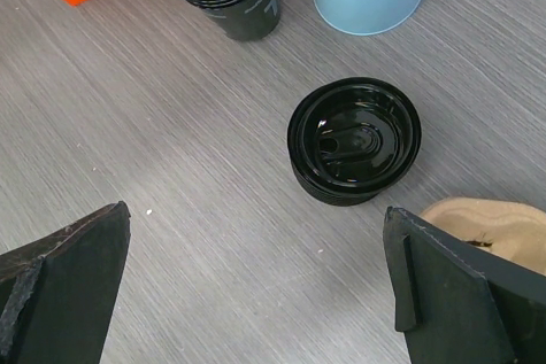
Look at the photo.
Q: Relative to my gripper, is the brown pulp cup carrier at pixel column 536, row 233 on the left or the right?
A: right
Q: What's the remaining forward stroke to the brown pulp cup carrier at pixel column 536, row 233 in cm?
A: 8.3 cm
